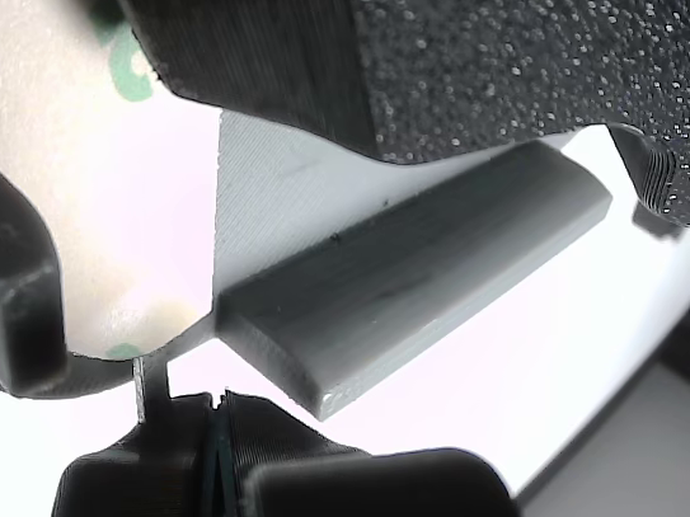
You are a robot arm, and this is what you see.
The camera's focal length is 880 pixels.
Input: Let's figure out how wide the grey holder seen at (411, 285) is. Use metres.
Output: 0.023 m
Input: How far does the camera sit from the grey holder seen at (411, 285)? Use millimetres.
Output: 132 mm
